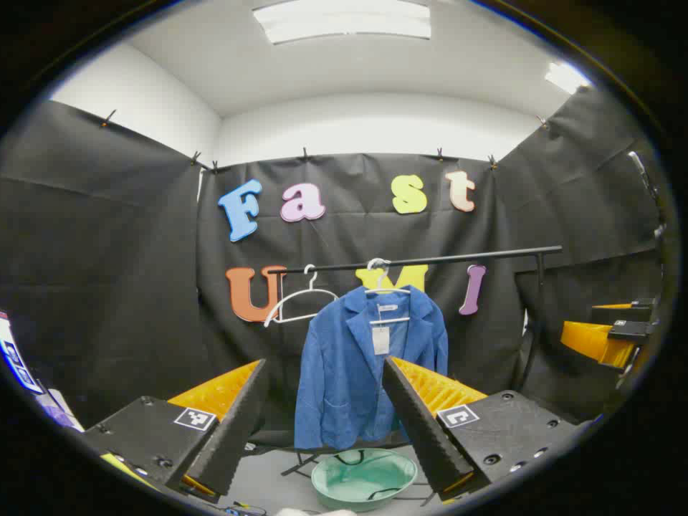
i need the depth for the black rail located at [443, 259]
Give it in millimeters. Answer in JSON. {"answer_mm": 491}
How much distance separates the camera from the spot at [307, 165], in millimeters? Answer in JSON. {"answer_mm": 1083}
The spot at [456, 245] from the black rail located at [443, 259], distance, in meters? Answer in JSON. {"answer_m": 0.62}
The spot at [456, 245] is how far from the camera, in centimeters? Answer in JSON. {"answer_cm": 102}
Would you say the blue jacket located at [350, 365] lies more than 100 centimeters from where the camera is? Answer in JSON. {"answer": false}
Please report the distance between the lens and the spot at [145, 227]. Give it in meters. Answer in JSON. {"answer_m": 0.65}
